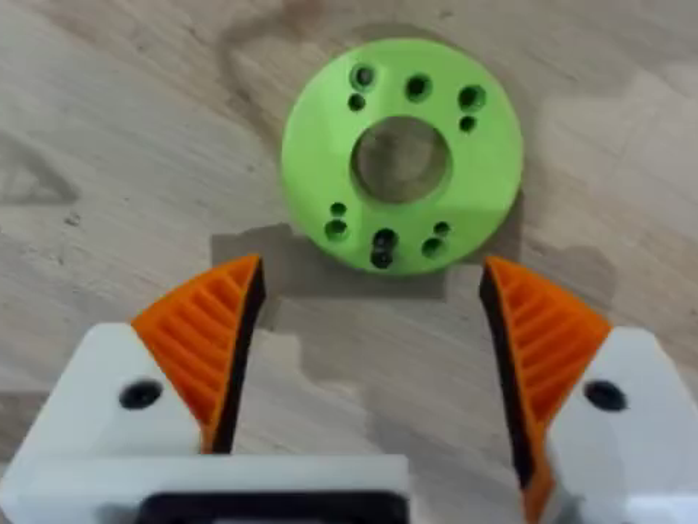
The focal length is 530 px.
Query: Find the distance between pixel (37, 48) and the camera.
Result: 206 millimeters
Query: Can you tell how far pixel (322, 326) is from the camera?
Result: 241 millimeters
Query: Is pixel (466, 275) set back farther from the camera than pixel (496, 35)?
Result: yes
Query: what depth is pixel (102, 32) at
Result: 203 millimeters
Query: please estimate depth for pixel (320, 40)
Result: 199 millimeters
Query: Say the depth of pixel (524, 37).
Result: 195 millimeters
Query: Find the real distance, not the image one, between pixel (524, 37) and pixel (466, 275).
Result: 97 millimeters
